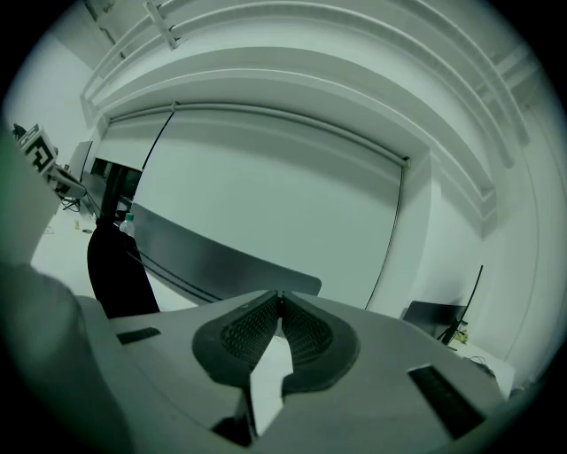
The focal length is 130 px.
Measured from the camera, the closer of the point at (379,191) and the point at (400,283) is the point at (400,283).
The straight-line distance between the point at (353,109) and the point at (330,168) is 33.9 centimetres.
The distance between the lens and the point at (353,109) is 49.5 centimetres.
The straight-line distance between the point at (383,302) and the point at (379,191) is 58.7 centimetres.
The camera depth at the point at (330,168) is 64.4 centimetres.
The point at (383,302) sits 52.5 centimetres from the camera.
distance from the point at (400,283) to the point at (306,254) is roughly 47.9 centimetres
In this image, the depth of the point at (306,254) is roughly 62.6 centimetres.
